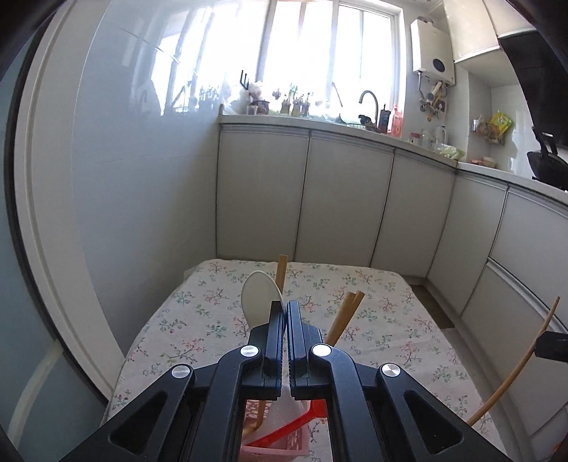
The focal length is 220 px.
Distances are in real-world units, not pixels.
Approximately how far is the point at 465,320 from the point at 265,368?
1.13 metres

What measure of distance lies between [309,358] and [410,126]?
68.97 inches

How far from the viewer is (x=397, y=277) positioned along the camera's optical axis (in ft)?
1.95

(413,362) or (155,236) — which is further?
(155,236)

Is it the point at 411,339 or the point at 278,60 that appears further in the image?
the point at 278,60

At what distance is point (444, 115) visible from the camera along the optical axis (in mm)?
1230

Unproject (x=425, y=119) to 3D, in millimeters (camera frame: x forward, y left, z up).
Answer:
(1279, -1053, 870)

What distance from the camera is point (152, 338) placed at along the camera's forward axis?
0.948ft

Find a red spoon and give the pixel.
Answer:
[303, 422]

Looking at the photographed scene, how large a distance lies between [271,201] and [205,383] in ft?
3.21

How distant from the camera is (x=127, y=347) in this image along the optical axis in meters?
0.38

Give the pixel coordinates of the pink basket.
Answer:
(274,449)

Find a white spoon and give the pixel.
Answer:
(260, 298)

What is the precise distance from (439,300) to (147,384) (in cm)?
132.8

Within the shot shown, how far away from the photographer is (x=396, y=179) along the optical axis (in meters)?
0.95

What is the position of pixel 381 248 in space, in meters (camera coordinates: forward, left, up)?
(1.069, -0.505, -0.085)

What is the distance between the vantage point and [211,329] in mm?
360

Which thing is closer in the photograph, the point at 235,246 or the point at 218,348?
the point at 218,348

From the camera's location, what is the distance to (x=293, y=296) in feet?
1.58

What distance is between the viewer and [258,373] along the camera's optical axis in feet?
0.22
